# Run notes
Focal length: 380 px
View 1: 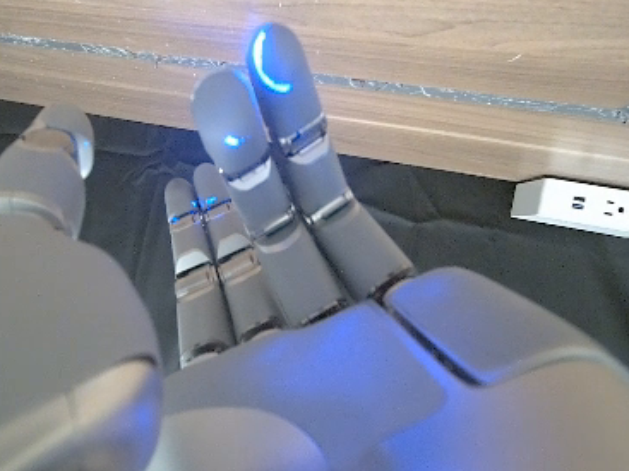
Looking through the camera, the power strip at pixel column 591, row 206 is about 0.505 metres away.
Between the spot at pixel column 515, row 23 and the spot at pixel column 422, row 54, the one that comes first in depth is the spot at pixel column 515, row 23.
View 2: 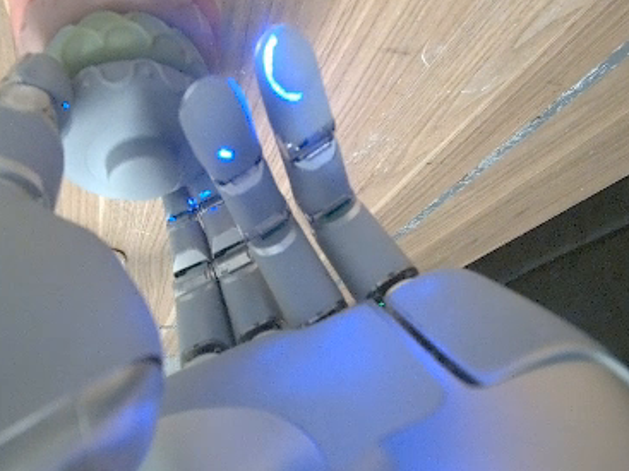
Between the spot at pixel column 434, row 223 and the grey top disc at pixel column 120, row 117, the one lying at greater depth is the spot at pixel column 434, row 223.
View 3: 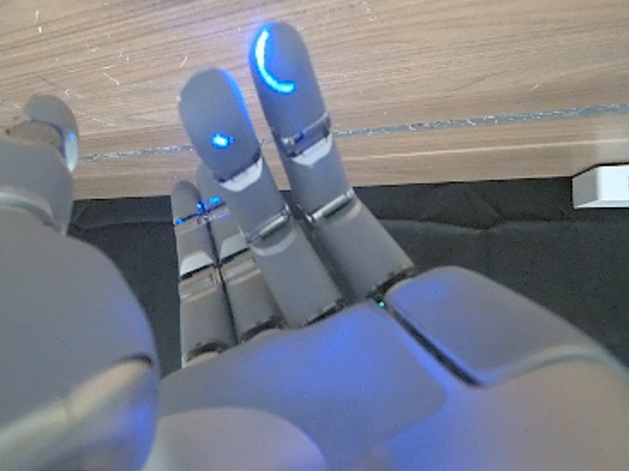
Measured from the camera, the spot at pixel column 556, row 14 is 0.256 metres away.
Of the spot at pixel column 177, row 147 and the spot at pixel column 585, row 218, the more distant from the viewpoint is the spot at pixel column 585, row 218.
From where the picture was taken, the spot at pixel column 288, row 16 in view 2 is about 0.205 metres away.
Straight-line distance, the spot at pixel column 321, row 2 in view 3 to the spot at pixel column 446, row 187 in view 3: 0.490 metres.
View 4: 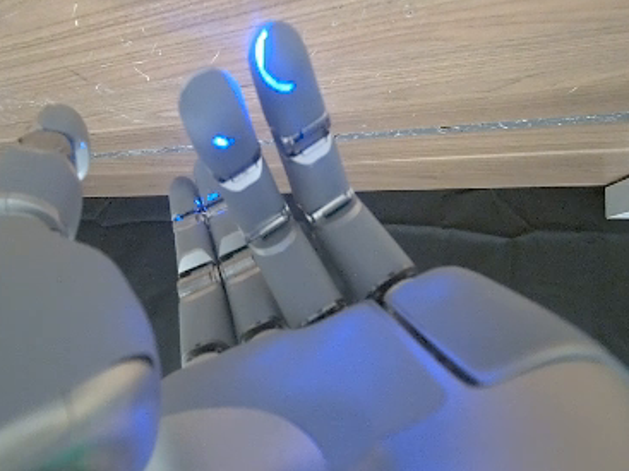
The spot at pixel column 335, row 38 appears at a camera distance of 0.265 metres.
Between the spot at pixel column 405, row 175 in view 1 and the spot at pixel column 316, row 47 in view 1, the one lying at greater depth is the spot at pixel column 405, row 175 in view 1.
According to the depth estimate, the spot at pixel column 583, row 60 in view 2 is 0.316 metres from the camera.
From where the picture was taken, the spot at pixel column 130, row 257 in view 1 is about 0.562 metres away.
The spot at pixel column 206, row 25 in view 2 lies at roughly 0.142 metres from the camera.
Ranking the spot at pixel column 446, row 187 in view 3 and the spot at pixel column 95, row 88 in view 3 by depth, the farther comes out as the spot at pixel column 446, row 187 in view 3.
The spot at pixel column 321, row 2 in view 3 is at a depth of 0.227 metres.
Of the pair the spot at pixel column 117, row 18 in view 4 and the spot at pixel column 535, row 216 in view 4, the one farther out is the spot at pixel column 535, row 216 in view 4.
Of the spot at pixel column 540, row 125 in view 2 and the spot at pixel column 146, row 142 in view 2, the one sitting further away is the spot at pixel column 540, row 125 in view 2.
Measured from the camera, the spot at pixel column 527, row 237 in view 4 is 0.640 metres away.
